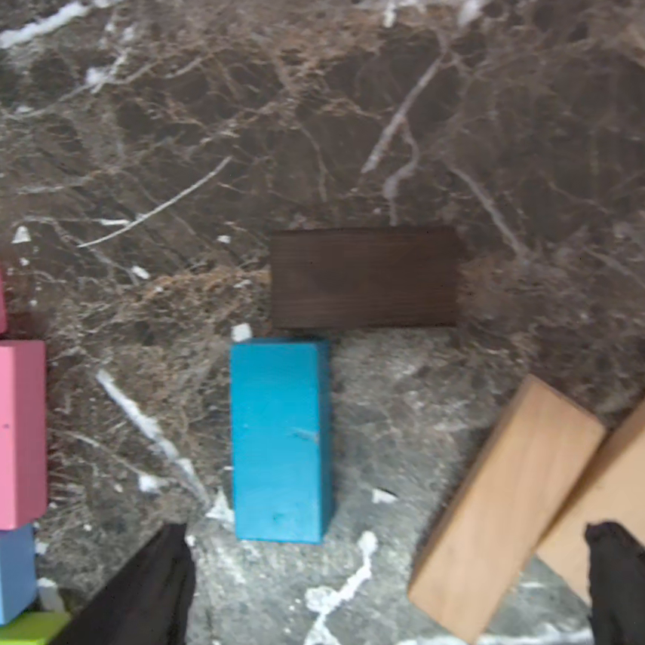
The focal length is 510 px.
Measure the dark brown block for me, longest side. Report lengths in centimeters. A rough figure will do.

6 centimeters

